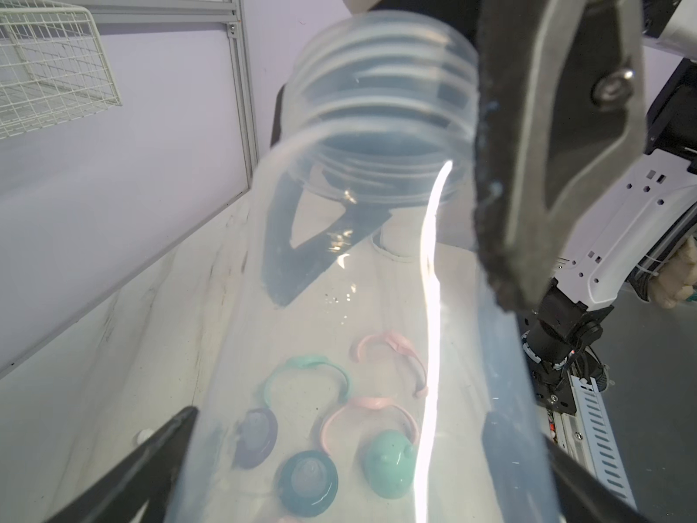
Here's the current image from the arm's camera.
- Distance of the point at (123, 429) from camera < 7 inches? Answer in JSON.
- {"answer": false}
- How far would I have to move to get from the point at (143, 262) to the point at (123, 429) in a straight line? (in inches) Answer in JSON.
- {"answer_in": 13.5}
- what is distance of the point at (126, 139) to the camera
(in inches) Answer in JSON.
- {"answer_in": 20.5}
- Which is the closer of the two, the point at (678, 280) or the point at (548, 432)? Answer in JSON.
- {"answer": "point at (548, 432)"}
